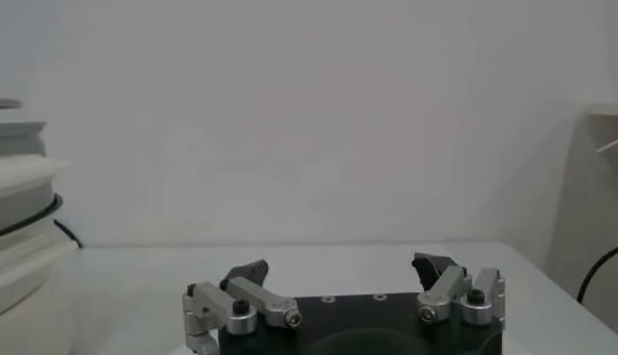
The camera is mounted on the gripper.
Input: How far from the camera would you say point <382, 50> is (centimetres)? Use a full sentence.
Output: The scene depth at point <382, 50> is 50.8 centimeters.
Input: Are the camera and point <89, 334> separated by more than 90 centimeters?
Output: No
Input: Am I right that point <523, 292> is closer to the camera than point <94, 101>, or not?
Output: Yes
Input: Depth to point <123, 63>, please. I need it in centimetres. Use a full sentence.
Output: The distance from the camera to point <123, 63> is 54.0 centimeters.
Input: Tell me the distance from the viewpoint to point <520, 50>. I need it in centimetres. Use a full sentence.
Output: The scene depth at point <520, 50> is 49.4 centimeters.
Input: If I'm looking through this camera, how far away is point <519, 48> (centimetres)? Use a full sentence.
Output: The picture puts point <519, 48> at a depth of 49.3 centimeters.
